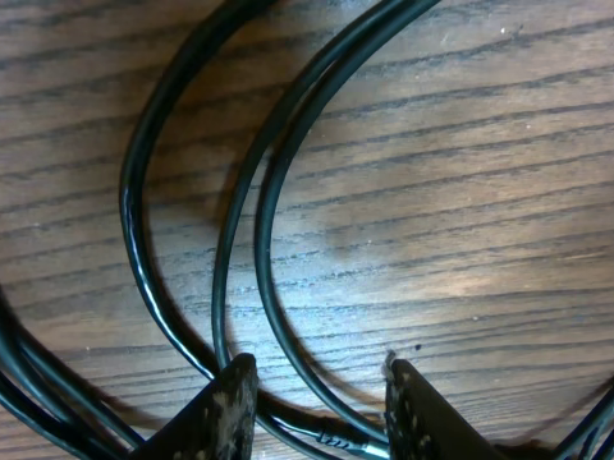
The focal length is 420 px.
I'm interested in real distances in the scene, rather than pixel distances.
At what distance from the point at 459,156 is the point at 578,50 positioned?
0.036 m

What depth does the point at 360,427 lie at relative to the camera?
0.141 metres

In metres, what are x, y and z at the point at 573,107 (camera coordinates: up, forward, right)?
(0.031, 0.101, 0.067)

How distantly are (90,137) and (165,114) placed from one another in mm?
18

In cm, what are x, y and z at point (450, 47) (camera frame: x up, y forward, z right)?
(4.1, 9.2, 3.3)

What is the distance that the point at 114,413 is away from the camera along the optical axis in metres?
0.130

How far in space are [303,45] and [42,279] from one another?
86 millimetres

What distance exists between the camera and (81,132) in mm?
93

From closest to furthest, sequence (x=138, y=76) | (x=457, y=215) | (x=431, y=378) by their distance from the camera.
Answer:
(x=138, y=76) < (x=457, y=215) < (x=431, y=378)

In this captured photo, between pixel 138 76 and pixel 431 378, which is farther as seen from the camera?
pixel 431 378

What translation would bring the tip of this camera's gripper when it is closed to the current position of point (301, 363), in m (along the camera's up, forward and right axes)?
(-0.006, 0.030, -0.005)

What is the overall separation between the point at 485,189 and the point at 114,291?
0.335 feet

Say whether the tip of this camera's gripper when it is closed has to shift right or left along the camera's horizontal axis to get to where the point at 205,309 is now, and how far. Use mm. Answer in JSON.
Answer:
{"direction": "left", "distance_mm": 32}

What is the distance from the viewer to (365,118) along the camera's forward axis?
0.097m

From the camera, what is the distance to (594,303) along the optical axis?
131 mm

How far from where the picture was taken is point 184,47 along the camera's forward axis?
0.087 m

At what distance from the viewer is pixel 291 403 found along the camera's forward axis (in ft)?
0.447

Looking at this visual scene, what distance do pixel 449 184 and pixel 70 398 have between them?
0.409 ft

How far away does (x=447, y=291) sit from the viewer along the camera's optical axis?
12.2 cm

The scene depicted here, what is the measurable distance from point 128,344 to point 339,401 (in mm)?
67

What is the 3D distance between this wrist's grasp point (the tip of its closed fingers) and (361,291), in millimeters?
31

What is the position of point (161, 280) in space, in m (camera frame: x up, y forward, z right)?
(-0.013, 0.111, -0.038)

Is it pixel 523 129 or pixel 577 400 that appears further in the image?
pixel 577 400

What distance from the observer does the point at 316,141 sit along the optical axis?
0.099m

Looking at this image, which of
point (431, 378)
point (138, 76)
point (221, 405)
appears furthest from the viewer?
point (431, 378)

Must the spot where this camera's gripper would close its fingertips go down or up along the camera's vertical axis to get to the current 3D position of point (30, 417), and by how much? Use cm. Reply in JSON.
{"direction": "down", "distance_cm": 1.9}

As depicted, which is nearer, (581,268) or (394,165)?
(394,165)
